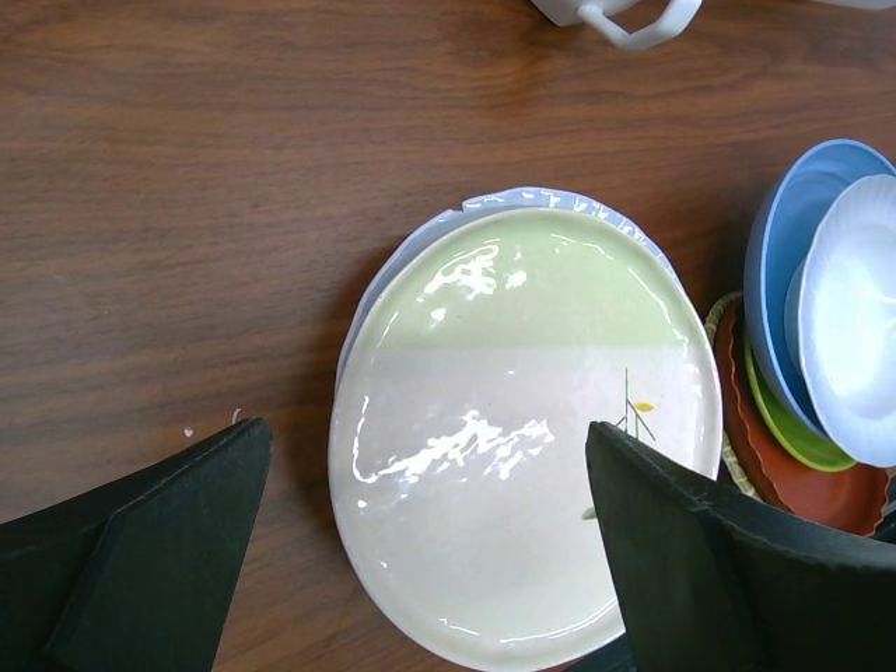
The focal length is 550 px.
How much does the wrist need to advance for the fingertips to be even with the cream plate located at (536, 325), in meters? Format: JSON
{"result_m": 0.092}
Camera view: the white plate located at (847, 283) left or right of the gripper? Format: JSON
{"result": "right"}
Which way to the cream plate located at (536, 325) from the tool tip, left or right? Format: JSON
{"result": "right"}
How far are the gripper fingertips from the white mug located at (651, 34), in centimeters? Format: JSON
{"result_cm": 21.8}
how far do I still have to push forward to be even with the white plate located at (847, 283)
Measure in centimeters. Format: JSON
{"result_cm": 18.7}
